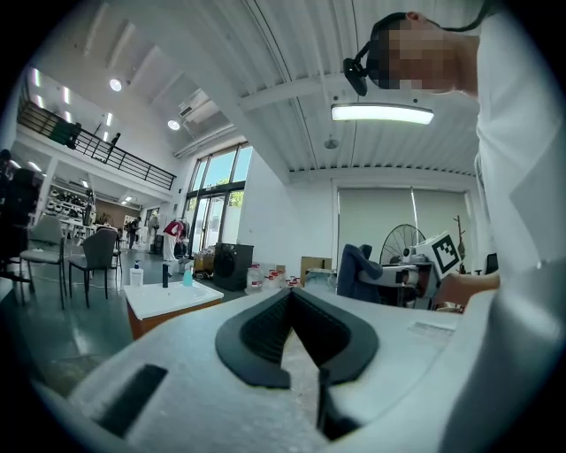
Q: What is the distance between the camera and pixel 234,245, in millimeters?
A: about 2272 mm
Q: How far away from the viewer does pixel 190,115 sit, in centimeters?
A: about 349.8 cm
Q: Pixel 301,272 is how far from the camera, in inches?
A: about 104.5 in
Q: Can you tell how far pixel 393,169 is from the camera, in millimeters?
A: about 2334 mm
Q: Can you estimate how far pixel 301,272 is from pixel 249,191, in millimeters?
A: about 2431 mm
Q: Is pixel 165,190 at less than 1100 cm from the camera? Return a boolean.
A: true
